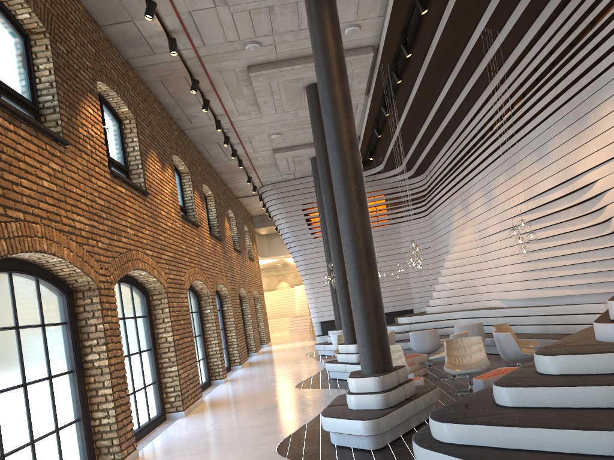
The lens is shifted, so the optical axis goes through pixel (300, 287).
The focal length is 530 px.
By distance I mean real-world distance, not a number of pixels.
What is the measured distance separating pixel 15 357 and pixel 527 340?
7.93m

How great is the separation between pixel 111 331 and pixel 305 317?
25153 mm

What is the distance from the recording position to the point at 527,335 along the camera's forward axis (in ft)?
34.1

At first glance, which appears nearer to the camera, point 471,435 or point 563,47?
point 471,435

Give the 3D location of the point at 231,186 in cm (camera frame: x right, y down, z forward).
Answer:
(-247, -357, 1875)

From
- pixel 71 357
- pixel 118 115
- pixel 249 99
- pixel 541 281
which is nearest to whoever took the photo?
pixel 71 357

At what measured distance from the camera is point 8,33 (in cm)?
574

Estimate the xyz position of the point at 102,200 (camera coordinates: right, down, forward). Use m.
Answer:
(-2.60, -1.13, 6.93)

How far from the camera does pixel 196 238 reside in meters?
12.3

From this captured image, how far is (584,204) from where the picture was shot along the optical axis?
312 inches

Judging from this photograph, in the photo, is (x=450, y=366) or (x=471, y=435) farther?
(x=450, y=366)

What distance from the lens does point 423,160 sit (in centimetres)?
1602

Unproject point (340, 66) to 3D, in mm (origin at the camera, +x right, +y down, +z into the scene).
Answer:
(463, -2593, 6215)

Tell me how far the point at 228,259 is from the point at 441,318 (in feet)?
22.6

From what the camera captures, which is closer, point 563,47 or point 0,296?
point 0,296

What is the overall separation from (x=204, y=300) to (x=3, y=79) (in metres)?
7.98

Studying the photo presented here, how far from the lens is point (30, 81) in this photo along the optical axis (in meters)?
6.02

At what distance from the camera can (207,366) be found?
1286 centimetres

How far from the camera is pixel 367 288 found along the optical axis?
20.0 ft

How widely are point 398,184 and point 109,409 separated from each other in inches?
567

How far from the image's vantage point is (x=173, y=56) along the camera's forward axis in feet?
29.6

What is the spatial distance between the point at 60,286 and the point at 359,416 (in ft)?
12.2

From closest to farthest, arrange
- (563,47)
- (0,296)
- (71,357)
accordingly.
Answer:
(0,296)
(71,357)
(563,47)
